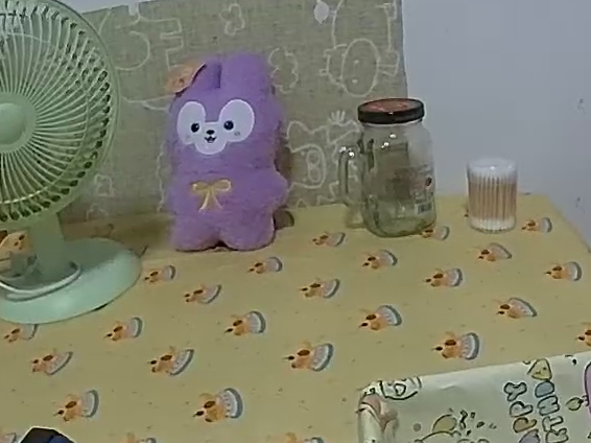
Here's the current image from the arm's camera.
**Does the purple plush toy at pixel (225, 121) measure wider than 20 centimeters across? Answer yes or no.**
no

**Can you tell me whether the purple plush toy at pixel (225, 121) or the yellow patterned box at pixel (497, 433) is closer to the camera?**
the yellow patterned box

